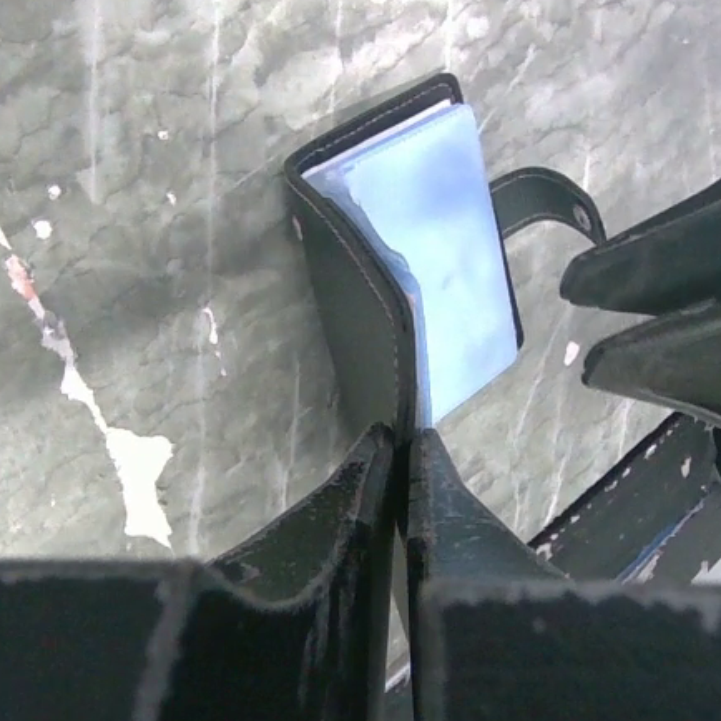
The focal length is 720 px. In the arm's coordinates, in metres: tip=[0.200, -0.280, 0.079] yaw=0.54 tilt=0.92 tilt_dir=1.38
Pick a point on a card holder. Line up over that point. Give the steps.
Card holder: at (366, 329)
Spot straight below the gripper: (241, 361)
Offset right in the picture: about 0.024 m
Offset up in the picture: about 0.010 m
Picture right, in the arm's axes = (cos(yaw), sin(yaw)) = (cos(0.54), sin(0.54)) = (0.858, 0.514)
Picture up, in the arm's axes = (-sin(yaw), cos(yaw)) = (-0.514, 0.858)
Move = offset right * picture right + offset up * picture up = 0.024 * (0.858, 0.514) + 0.010 * (-0.514, 0.858) = (0.015, 0.021) m
Goal = tip + move = (0.200, -0.280) + (0.015, 0.021) = (0.215, -0.259) m
Length of the move = sqrt(0.015^2 + 0.021^2) = 0.026 m
Lined up to begin with (within 0.02 m)? 0.026 >= 0.02, so no
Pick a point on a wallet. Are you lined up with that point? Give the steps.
Wallet: at (404, 221)
Spot straight below the gripper: (241, 361)
Offset right in the picture: about 0.050 m
Offset up in the picture: about 0.038 m
Picture right, in the arm's axes = (cos(yaw), sin(yaw)) = (cos(0.54), sin(0.54)) = (0.858, 0.514)
Picture up, in the arm's axes = (-sin(yaw), cos(yaw)) = (-0.514, 0.858)
Move = offset right * picture right + offset up * picture up = 0.050 * (0.858, 0.514) + 0.038 * (-0.514, 0.858) = (0.023, 0.058) m
Goal = tip + move = (0.200, -0.280) + (0.023, 0.058) = (0.223, -0.222) m
Length of the move = sqrt(0.023^2 + 0.058^2) = 0.062 m
Lined up (within 0.02 m)? 0.062 >= 0.02, so no
